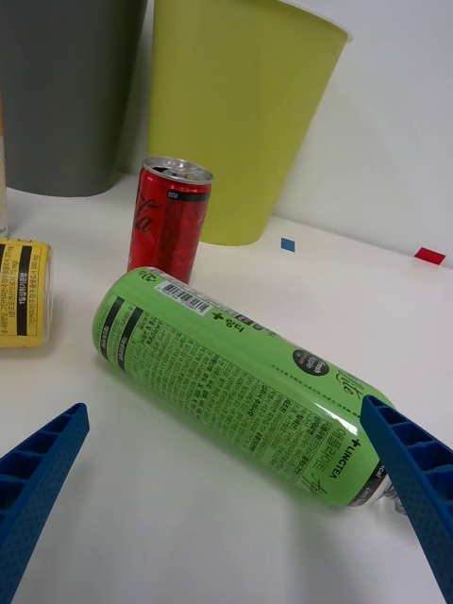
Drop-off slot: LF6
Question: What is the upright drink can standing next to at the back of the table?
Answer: The can is standing in front of the yellow-green bin.

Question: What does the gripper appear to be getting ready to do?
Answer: Pick up a drink container

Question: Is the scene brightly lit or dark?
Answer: Brightly lit

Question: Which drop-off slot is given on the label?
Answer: LF6

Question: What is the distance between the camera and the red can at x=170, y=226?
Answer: 10.4 in

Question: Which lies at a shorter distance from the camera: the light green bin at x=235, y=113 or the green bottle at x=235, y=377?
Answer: The green bottle

